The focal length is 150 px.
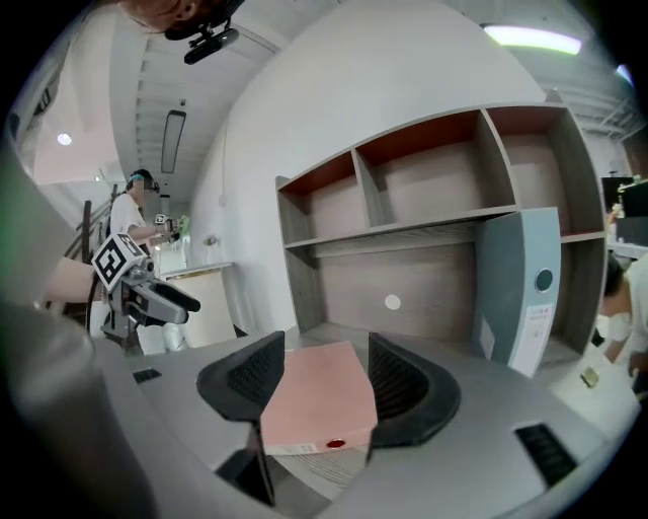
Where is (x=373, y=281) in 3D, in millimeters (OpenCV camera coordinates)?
(153, 77, 480)

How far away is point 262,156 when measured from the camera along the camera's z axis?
782 millimetres

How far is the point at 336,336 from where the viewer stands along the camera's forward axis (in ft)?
1.65

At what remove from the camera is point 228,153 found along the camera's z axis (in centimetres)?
112.5

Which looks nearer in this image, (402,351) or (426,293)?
(402,351)

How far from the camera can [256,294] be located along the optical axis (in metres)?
1.00

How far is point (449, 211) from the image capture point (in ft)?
1.05

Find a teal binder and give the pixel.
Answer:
(522, 289)

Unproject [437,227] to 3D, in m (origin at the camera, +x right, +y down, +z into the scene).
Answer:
(0.283, -0.076, 0.332)

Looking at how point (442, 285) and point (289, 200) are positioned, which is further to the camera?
point (289, 200)

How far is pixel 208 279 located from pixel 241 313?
656 millimetres

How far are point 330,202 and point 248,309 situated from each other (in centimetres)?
107.2

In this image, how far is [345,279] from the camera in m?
0.55

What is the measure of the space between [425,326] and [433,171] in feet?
1.43

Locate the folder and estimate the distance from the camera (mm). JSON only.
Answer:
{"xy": [316, 390], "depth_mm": 233}

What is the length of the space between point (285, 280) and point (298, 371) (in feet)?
1.73

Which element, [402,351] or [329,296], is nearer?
[402,351]

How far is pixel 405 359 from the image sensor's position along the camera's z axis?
5.5 cm

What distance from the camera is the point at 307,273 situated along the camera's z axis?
594 mm
